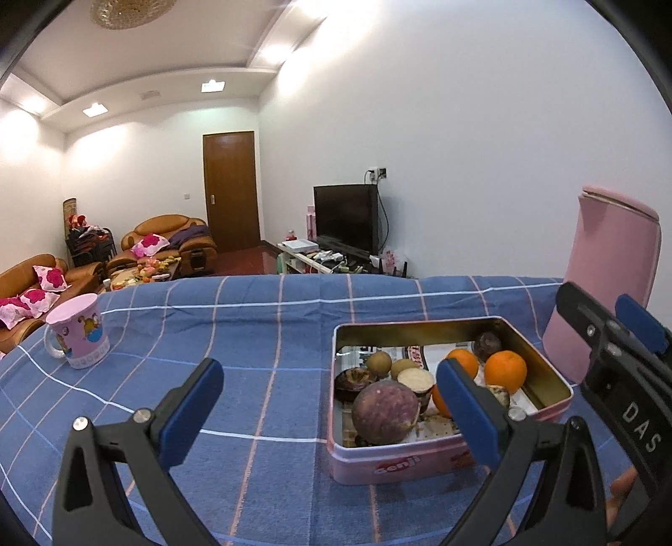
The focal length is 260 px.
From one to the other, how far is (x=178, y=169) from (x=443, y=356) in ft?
14.50

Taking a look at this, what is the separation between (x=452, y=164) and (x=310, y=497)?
4.453 feet

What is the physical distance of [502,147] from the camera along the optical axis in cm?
79.8

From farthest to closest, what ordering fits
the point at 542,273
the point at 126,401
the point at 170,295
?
1. the point at 542,273
2. the point at 170,295
3. the point at 126,401

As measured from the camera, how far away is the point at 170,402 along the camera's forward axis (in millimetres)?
68

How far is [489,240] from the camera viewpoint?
3.280ft

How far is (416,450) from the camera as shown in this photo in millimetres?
121

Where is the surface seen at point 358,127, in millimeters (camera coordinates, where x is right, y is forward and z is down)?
(222, 1615, -1167)

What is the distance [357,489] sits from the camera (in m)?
0.13

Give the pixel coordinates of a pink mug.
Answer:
(77, 336)

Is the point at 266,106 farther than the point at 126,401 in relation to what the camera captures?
Yes

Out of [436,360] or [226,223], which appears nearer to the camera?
[436,360]

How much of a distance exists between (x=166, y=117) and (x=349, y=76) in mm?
3311

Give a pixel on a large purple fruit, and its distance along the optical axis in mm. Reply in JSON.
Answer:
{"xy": [385, 413], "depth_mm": 152}

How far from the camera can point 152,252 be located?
2.67 meters

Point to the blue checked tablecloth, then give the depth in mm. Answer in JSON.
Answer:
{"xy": [260, 319], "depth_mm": 306}

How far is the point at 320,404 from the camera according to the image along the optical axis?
21.5 centimetres

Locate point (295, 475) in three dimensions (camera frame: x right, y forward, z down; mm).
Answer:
(-23, 145, 133)

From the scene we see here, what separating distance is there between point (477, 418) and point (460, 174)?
1287 millimetres

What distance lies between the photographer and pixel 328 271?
1596 mm
